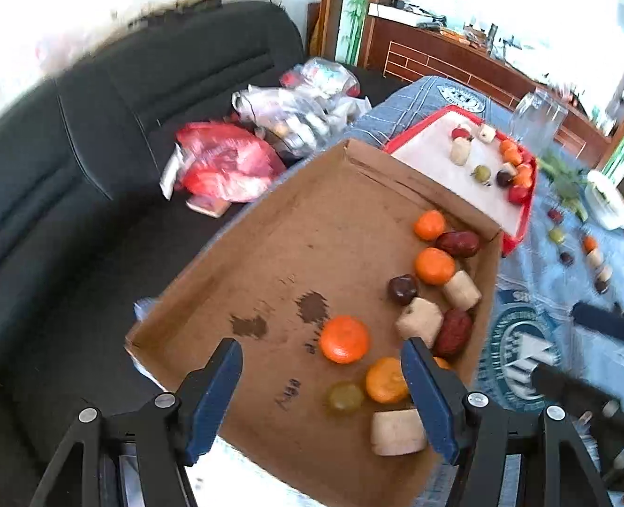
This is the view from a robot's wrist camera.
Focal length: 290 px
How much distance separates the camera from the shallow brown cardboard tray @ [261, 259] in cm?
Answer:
roughly 24.1 cm
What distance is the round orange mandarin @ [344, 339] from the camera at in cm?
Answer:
roughly 18.4 cm
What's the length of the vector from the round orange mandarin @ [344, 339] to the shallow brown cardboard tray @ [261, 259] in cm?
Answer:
roughly 10.0 cm
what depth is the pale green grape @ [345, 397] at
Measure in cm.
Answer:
roughly 17.4 cm
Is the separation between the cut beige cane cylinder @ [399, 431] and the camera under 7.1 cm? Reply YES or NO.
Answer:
NO
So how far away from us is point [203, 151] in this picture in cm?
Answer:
roughly 64.6 cm
